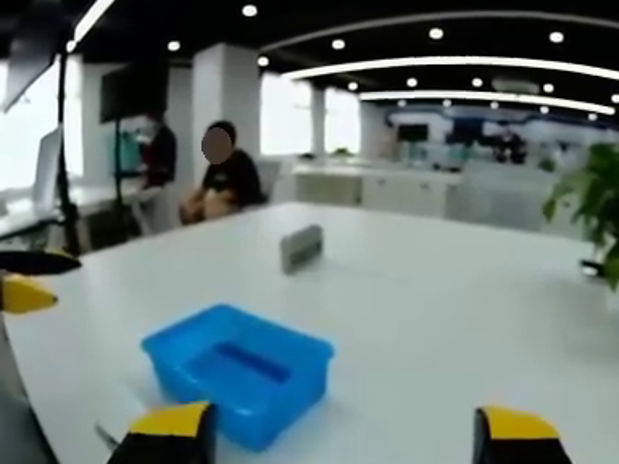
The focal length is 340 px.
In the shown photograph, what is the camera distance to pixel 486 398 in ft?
0.929

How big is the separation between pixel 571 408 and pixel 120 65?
490.0 cm

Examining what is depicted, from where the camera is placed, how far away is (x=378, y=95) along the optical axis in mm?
5209

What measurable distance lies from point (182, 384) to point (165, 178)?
2.557m

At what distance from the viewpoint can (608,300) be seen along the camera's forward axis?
441 millimetres

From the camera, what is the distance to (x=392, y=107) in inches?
208.53

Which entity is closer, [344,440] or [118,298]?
[344,440]

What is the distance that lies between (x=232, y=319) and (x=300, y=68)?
5364 mm

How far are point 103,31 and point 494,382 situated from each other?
4.543m

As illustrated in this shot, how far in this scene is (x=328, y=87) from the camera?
5.343m

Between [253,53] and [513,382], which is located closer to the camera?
[513,382]

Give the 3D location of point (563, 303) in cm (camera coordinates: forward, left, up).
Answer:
(45.8, -43.0, -12.1)

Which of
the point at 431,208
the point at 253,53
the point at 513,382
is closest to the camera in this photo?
the point at 513,382

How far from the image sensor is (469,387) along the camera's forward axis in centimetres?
30.4

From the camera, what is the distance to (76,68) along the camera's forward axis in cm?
313.9

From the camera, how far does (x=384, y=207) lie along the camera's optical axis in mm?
2772

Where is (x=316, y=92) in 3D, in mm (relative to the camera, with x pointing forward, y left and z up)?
(5379, -87, 2320)

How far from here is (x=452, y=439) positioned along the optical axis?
24.0 centimetres

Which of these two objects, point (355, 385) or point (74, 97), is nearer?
point (355, 385)

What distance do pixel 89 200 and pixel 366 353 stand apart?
7.349ft

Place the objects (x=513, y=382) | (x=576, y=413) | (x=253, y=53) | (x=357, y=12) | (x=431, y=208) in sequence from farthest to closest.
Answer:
(x=253, y=53) → (x=357, y=12) → (x=431, y=208) → (x=513, y=382) → (x=576, y=413)

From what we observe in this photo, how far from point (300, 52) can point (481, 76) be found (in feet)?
9.209

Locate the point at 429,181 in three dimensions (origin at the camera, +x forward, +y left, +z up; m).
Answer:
(2.500, -0.916, 0.395)
